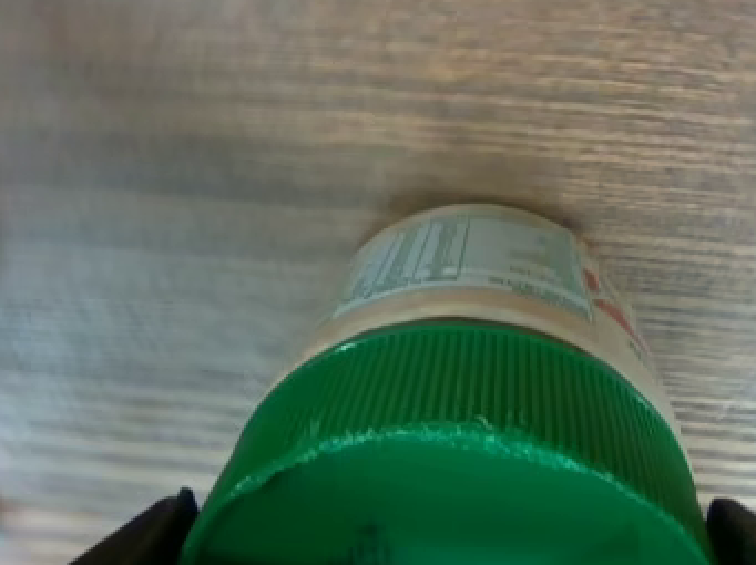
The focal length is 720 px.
> What about the green ribbed lid near (x=446, y=517), within 1.4 cm of the jaw tips? (Y/N)
N.
